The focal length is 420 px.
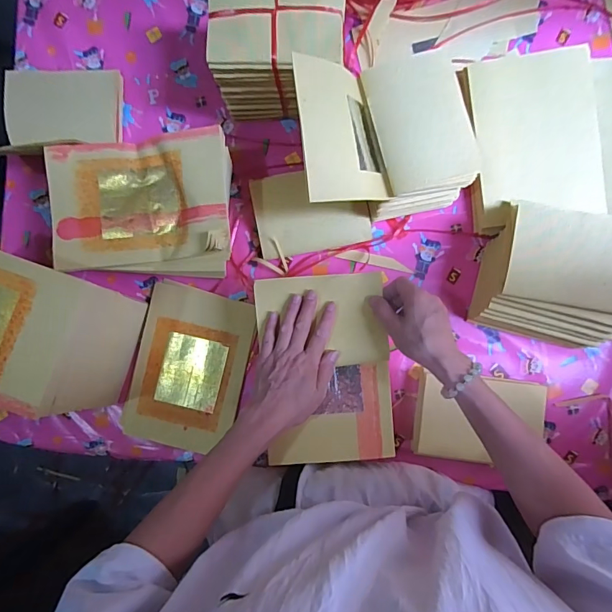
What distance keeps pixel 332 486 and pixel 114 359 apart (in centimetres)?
34.9

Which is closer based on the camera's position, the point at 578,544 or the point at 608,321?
the point at 578,544

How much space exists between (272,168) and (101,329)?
33.1 cm

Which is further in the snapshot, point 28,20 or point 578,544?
point 28,20

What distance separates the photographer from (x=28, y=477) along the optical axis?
1329mm

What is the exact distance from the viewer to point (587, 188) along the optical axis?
58.6cm

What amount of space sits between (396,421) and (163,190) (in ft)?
1.488

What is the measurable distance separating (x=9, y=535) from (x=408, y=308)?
4.792ft

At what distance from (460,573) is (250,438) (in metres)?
0.242

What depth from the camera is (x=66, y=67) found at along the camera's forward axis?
63.6cm

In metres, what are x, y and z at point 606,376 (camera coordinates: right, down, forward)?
(0.427, 0.101, 0.588)

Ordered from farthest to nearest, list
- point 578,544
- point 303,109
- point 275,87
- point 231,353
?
point 231,353
point 275,87
point 303,109
point 578,544

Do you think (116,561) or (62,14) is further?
(62,14)

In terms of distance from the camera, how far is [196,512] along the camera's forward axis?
0.395 meters

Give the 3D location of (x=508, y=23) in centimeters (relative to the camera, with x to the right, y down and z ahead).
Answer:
(29.0, -40.2, 61.7)

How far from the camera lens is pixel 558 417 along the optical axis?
0.590m

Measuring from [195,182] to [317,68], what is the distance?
0.636ft

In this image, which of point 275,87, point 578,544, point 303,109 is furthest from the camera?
point 275,87

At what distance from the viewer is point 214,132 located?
527 mm

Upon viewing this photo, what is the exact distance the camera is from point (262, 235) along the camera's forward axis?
0.608 m

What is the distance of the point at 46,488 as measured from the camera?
1309 millimetres

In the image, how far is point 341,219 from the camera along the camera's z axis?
61.4 centimetres

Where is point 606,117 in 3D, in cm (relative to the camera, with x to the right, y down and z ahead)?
(41.1, -25.6, 58.4)
